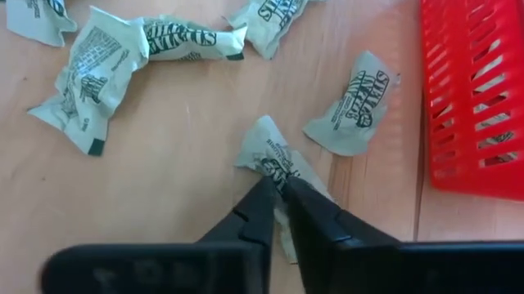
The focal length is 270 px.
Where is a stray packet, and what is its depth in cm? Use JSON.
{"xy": [110, 50], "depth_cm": 10.2}
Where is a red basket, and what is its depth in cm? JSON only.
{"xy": [472, 28], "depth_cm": 10.7}
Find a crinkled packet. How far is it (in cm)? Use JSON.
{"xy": [266, 155], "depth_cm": 10.7}
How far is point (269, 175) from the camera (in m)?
0.11
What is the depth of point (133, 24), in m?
0.11
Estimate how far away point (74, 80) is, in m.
0.10
